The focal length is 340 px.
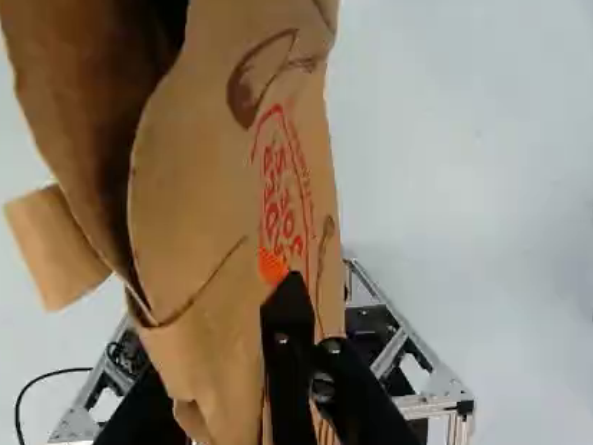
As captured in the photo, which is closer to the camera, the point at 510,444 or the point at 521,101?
the point at 521,101

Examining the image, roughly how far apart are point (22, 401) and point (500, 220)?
1.568 meters

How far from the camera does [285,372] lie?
11.8cm

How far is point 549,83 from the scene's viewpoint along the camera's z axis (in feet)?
3.212

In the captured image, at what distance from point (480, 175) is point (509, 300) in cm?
43.4

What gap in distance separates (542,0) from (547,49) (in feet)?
0.401

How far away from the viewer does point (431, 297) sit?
1.127m

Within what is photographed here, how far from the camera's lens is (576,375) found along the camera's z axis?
1332mm

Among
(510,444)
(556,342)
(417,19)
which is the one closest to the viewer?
(417,19)

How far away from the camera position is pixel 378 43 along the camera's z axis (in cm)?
86.6

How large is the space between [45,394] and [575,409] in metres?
1.846

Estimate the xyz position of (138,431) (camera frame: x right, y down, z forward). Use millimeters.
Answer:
(-45, 59, 95)

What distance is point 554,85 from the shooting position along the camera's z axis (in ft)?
3.226

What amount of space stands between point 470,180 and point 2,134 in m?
1.257

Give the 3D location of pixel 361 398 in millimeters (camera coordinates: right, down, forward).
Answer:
(19, 54, 112)

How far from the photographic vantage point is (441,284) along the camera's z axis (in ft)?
3.669

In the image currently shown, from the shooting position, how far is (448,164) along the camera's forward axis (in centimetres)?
99.9

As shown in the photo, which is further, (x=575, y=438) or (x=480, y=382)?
(x=575, y=438)

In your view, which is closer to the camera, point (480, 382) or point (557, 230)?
point (557, 230)

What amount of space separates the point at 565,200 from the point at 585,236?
0.150m

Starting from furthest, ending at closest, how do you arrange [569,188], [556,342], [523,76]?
[556,342], [569,188], [523,76]

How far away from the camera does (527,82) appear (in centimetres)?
96.6

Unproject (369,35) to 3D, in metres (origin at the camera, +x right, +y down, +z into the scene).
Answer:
(0.179, -0.468, 0.855)
